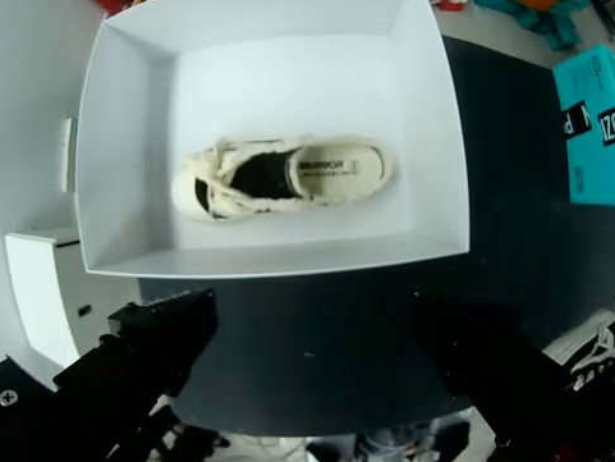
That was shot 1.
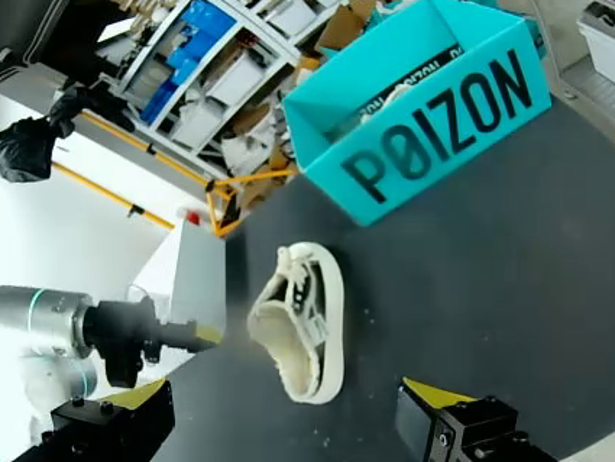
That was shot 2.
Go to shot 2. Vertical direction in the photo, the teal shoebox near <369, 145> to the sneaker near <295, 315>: down.
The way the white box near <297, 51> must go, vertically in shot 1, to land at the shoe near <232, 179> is down.
